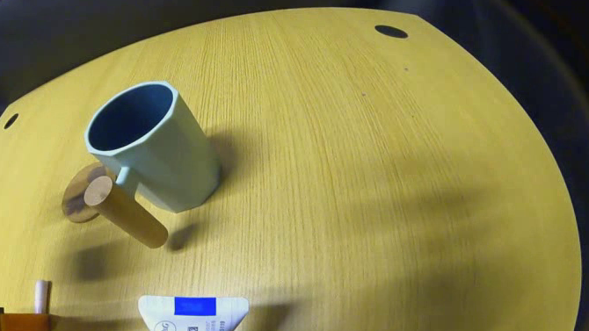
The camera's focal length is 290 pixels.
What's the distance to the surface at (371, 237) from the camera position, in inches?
8.3
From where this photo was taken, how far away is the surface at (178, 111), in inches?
6.9
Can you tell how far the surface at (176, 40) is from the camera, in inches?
18.4
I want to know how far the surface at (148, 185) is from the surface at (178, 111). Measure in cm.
6.7
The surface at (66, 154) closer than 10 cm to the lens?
No.
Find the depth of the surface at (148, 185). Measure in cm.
18.8
